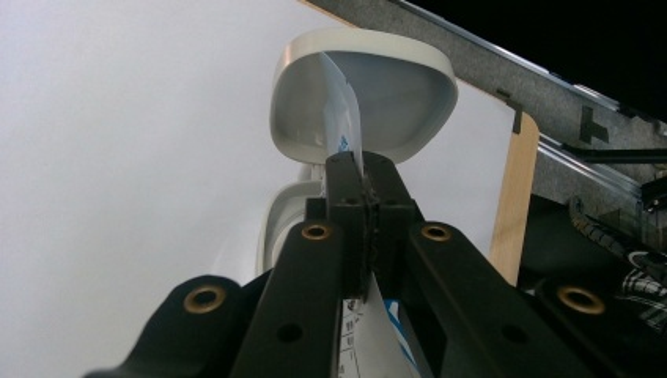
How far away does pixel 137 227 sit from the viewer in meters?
0.25

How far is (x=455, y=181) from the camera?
1.078 feet

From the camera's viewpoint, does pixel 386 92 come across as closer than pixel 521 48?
Yes

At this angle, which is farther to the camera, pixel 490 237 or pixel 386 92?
pixel 490 237

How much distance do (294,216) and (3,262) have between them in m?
0.20

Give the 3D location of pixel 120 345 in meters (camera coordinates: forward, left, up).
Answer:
(0.217, 0.136, -0.100)

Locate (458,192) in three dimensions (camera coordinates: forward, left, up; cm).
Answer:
(32.5, -11.9, -0.4)

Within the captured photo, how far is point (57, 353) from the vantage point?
0.681 feet

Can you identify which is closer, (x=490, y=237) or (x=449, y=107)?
(x=449, y=107)

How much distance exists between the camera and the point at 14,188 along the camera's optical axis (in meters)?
0.24

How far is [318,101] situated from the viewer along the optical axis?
5.46 inches

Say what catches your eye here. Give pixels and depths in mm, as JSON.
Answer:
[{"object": "white oval bowl", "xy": [394, 87], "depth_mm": 135}]

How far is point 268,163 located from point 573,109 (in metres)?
1.49

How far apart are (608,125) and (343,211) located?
5.560 feet

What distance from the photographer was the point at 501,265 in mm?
315

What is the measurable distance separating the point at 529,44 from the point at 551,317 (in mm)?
1441

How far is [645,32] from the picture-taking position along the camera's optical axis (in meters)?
1.04

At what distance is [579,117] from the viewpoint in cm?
133.3
